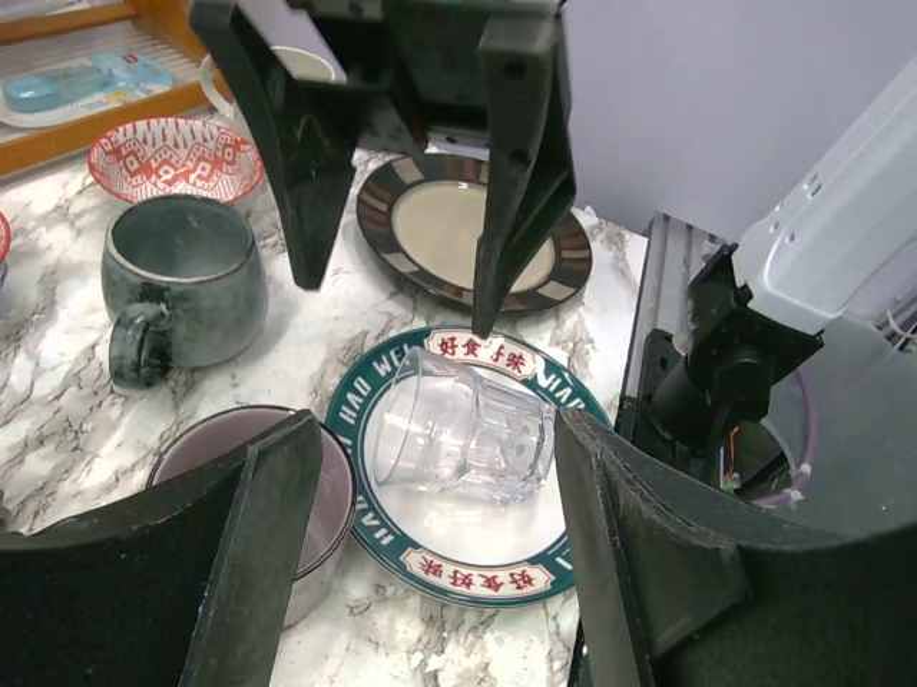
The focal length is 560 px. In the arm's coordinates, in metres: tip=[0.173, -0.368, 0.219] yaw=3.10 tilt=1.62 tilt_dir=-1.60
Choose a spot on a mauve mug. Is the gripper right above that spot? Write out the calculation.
Mauve mug: pixel (224, 430)
Where the gripper would land: (351, 643)
Offset right in the picture ≈ -0.077 m
Offset up in the picture ≈ 0.067 m
Picture right, in the arm's axes = (cos(yaw), sin(yaw)) = (cos(3.10), sin(3.10)) = (-0.999, 0.042)
Picture up, in the arm's axes = (-sin(yaw), cos(yaw)) = (-0.042, -0.999)
Move = offset right × picture right + offset up × picture up = -0.077 × (-0.999, 0.042) + 0.067 × (-0.042, -0.999) = (0.074, -0.070) m
Goal = tip + move = (0.173, -0.368) + (0.074, -0.070) = (0.247, -0.438) m
Distance to move = √(0.074² + (-0.070)²) = 0.102 m
Lined up (within 0.02 m)? 0.102 ≥ 0.02, so no
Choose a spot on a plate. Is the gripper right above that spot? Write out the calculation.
Plate: pixel (479, 554)
Where the gripper would land: (351, 643)
Offset right in the picture ≈ 0.068 m
Offset up in the picture ≈ 0.049 m
Picture right, in the arm's axes = (cos(yaw), sin(yaw)) = (cos(3.10), sin(3.10)) = (-0.999, 0.042)
Picture up, in the arm's axes = (-sin(yaw), cos(yaw)) = (-0.042, -0.999)
Move = offset right × picture right + offset up × picture up = 0.068 × (-0.999, 0.042) + 0.049 × (-0.042, -0.999) = (-0.070, -0.046) m
Goal = tip + move = (0.173, -0.368) + (-0.070, -0.046) = (0.103, -0.414) m
Distance to move = √((-0.070)² + (-0.046)²) = 0.084 m
Lined up (within 0.02 m)? 0.084 ≥ 0.02, so no
